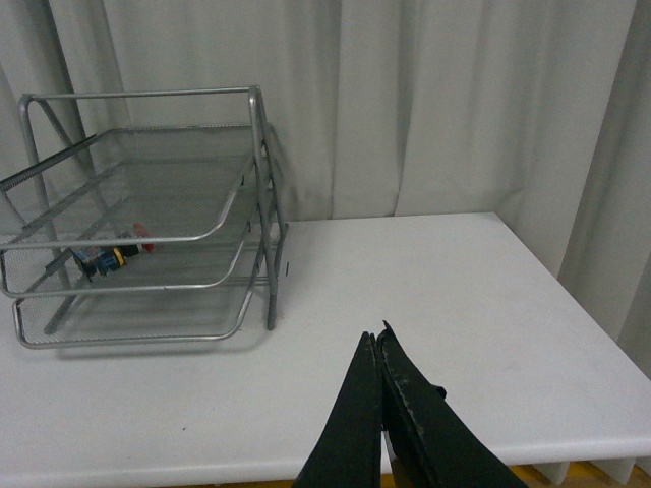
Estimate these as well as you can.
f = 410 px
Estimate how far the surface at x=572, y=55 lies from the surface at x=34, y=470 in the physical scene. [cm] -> 81.1
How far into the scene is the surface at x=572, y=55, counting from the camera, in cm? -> 58.2
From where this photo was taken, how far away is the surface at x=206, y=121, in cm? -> 63.2
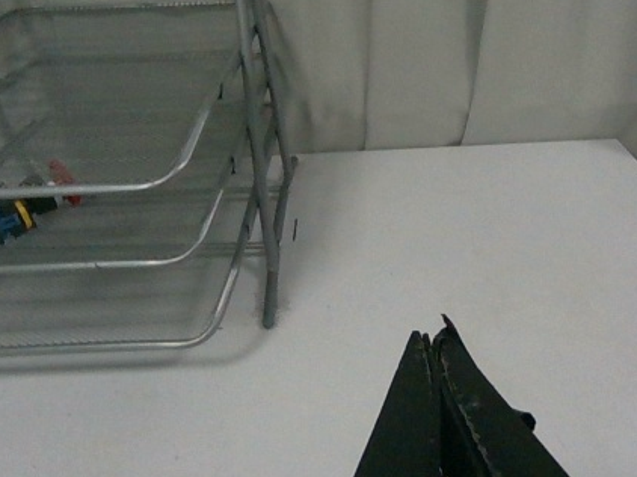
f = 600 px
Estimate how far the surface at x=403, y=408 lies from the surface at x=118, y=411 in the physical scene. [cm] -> 39.0
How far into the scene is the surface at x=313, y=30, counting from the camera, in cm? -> 61.8
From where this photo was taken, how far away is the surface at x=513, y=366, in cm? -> 43.1
